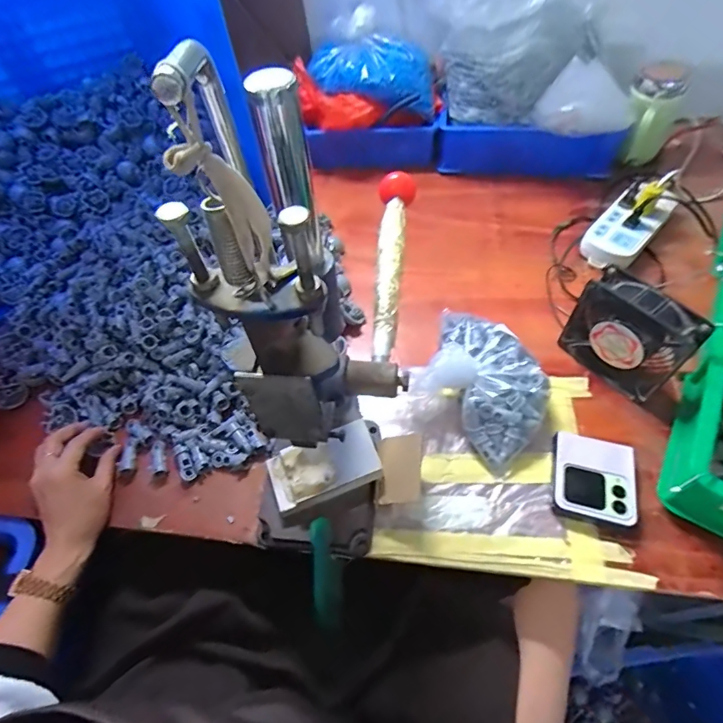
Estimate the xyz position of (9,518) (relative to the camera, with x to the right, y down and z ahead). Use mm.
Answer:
(-416, 186, 522)

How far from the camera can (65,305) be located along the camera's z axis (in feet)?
1.980

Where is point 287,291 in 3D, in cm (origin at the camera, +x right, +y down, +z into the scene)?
(-4.0, -3.8, 23.7)

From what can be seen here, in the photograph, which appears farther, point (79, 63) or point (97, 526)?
point (79, 63)

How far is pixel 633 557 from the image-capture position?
0.428 m

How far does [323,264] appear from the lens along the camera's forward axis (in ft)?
1.162

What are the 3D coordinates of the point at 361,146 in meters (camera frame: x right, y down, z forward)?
(0.001, -0.419, 0.861)

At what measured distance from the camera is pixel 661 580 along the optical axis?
415 millimetres

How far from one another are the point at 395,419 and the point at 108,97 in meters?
0.807

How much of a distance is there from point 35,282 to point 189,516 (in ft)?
1.490

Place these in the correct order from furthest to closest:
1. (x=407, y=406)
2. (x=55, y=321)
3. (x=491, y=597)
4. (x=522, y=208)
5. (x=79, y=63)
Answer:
1. (x=79, y=63)
2. (x=522, y=208)
3. (x=55, y=321)
4. (x=407, y=406)
5. (x=491, y=597)

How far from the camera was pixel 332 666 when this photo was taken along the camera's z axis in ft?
1.570

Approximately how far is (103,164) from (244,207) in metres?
0.746

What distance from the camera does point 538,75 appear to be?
74.1cm

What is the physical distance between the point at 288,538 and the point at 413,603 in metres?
0.167

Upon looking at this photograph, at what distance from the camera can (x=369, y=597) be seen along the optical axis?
0.496 metres

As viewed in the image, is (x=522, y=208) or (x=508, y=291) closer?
(x=508, y=291)

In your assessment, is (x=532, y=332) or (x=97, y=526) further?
(x=532, y=332)

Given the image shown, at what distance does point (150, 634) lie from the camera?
0.477 meters

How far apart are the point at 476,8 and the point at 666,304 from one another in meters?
0.548

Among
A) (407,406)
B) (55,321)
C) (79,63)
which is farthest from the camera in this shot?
(79,63)

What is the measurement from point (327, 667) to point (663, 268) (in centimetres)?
70.3

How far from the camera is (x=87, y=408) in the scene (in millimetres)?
565
